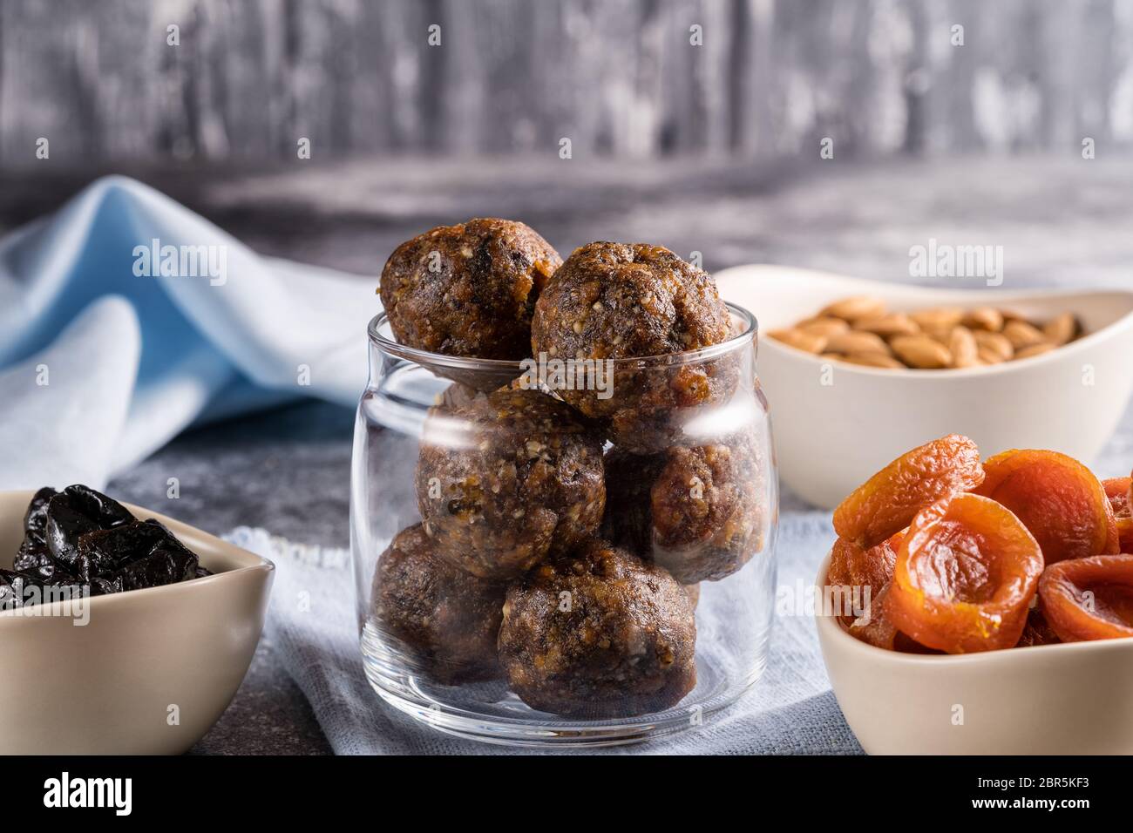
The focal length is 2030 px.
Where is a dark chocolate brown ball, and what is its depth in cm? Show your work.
Pixel: (600, 635)
Endpoints: (499, 628), (695, 644)
Size in the image = √((695 - 499)² + (644 - 628)²) = 197 px
Real size ≈ 3.7 cm
Depth = focal length · real size / size in the image = 2030 · 3.7 / 197 = 38.1 cm
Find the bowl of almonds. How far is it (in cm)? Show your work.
Pixel: (925, 335)
Endpoints: (766, 334), (1081, 334)
Size in the image = 1081 - 766 = 315 px
Real size ≈ 8.6 cm
Depth = focal length · real size / size in the image = 2030 · 8.6 / 315 = 55.4 cm
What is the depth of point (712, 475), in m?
0.389
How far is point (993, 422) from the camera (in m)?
0.512
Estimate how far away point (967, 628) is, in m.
0.354
